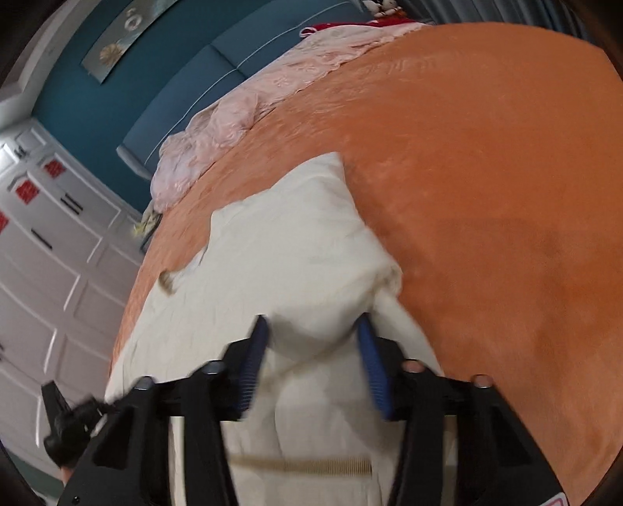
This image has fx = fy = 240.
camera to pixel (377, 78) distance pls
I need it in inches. 15.6 in
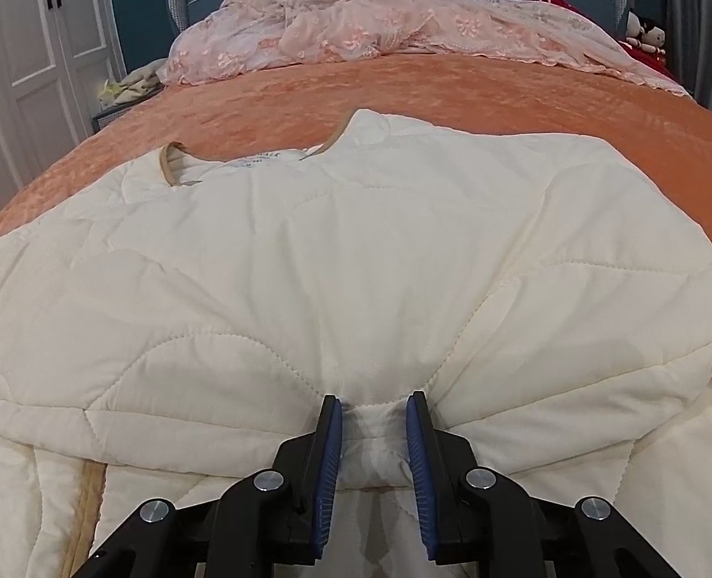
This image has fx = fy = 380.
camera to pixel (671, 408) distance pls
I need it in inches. 3.1 in
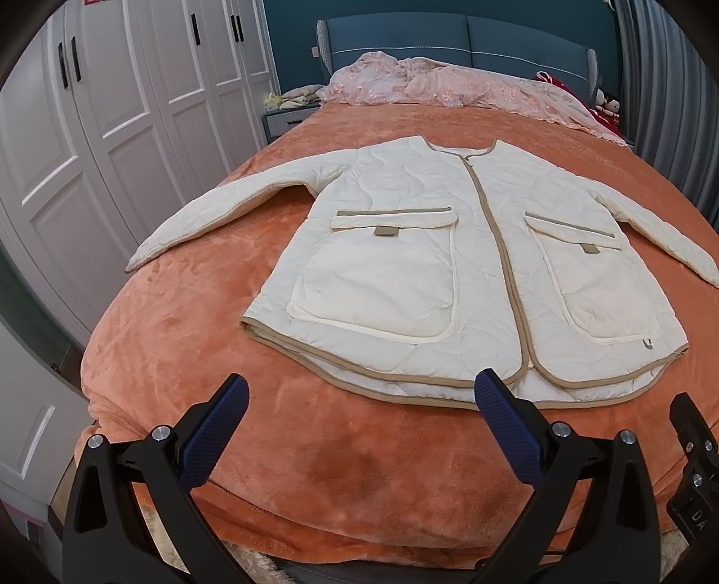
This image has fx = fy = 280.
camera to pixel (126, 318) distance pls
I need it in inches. 11.1 in
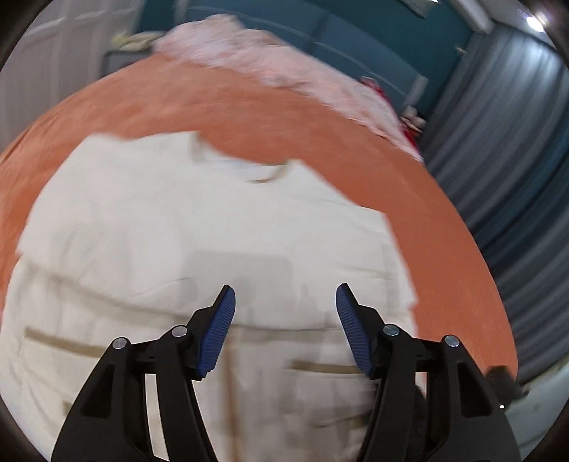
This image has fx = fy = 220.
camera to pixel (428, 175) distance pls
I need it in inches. 43.8 in
